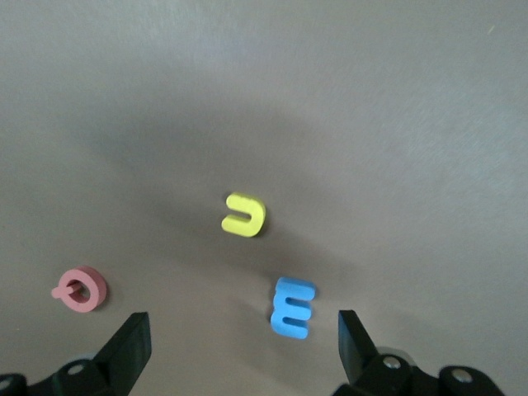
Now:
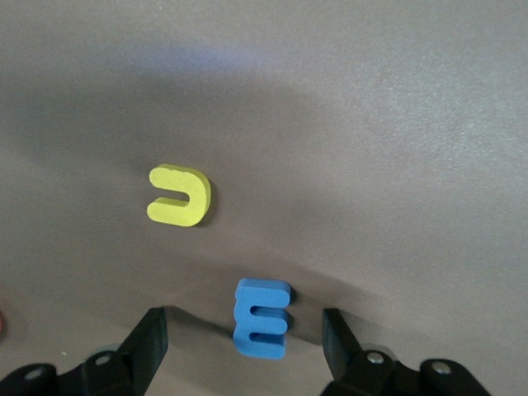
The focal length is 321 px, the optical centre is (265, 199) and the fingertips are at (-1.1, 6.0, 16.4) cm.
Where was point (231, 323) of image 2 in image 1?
[270, 309]
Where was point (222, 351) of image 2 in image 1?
[261, 330]
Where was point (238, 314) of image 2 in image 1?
[276, 303]
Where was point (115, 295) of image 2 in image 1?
[189, 282]
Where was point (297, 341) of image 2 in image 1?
[318, 325]
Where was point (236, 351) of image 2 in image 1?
[271, 330]
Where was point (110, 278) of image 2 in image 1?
[188, 269]
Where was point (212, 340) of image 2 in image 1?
[254, 321]
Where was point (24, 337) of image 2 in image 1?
[120, 305]
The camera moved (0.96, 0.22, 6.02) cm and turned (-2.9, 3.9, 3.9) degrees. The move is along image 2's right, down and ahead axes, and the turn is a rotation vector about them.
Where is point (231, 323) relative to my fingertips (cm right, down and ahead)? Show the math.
In image 1: (270, 309)
Lens distortion: small
With the camera's turn undone = (270, 309) rotated by (2.9, -3.9, -3.9) degrees = (255, 291)
Parallax in y = 291 - 323 = -32 px
Pixels from centre = 291 - 199 = 92 px
Depth = (focal length · move down - pixels from centre · move ahead) / parallax = (321 · 0.22 - 92 · 6.02) / (-32) = (70.62 - 553.84) / (-32) = -483.22 / (-32) = 15.1 cm
Right of the camera = (x - centre x) · depth / focal length = (231 - 265) · 15.1 / 321 = -1.6 cm
Down from the camera = (y - centre y) · depth / focal length = (323 - 199) · 15.1 / 321 = 5.8 cm
Offset = (right, down, depth) - fingertips = (-1.6, 5.8, 15.1) - (-1.1, 6.0, 16.4) = (-0.5, -0.2, -1.3) cm
Between the fingers? yes
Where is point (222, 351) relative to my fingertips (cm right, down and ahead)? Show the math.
In image 1: (261, 330)
Lens distortion: small
With the camera's turn undone = (261, 330) rotated by (2.9, -3.9, -3.9) degrees = (248, 312)
Parallax in y = 312 - 351 = -39 px
Pixels from centre = 312 - 199 = 113 px
Depth = (focal length · move down - pixels from centre · move ahead) / parallax = (321 · 0.22 - 113 · 6.02) / (-39) = (70.62 - 680.26) / (-39) = -609.64 / (-39) = 15.6 cm
Right of the camera = (x - centre x) · depth / focal length = (222 - 265) · 15.6 / 321 = -2.1 cm
Down from the camera = (y - centre y) · depth / focal length = (351 - 199) · 15.6 / 321 = 7.4 cm
Offset = (right, down, depth) - fingertips = (-2.1, 7.4, 15.6) - (-1.1, 6.0, 16.4) = (-1.0, 1.4, -0.8) cm
Between the fingers? maybe
